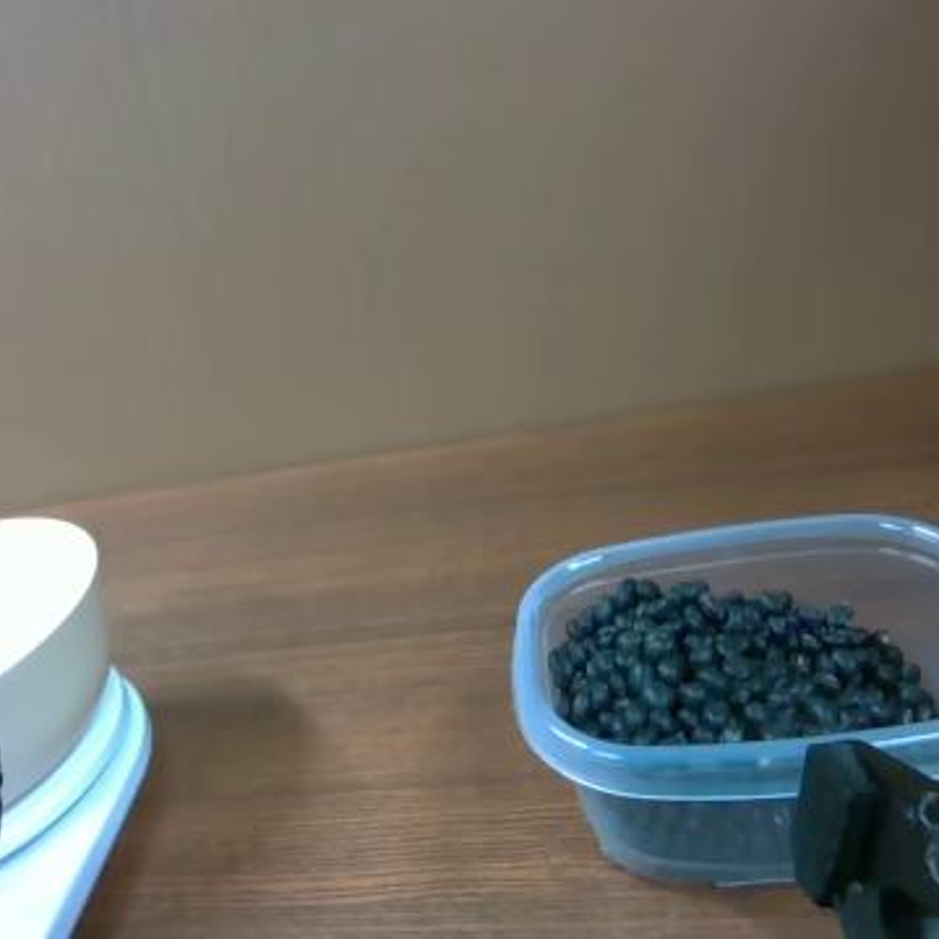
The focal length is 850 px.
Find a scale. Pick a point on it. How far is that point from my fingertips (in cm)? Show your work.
Where the fingertips would meet: pixel (409, 778), depth ≈ 9.5 cm
Scale: pixel (63, 822), depth ≈ 32.4 cm
Forward = object depth - fingertip depth = 32.4 - 9.5 = 22.9 cm
Right of the fingertips ≈ -13.4 cm
Down from the fingertips ≈ 10.2 cm
Straight-line distance = √(forward² + right² + down²) = √(22.9² + (-13.4)² + 10.2²) = 28.4 cm
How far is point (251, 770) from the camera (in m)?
0.37
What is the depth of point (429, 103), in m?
0.54
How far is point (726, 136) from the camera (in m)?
0.53
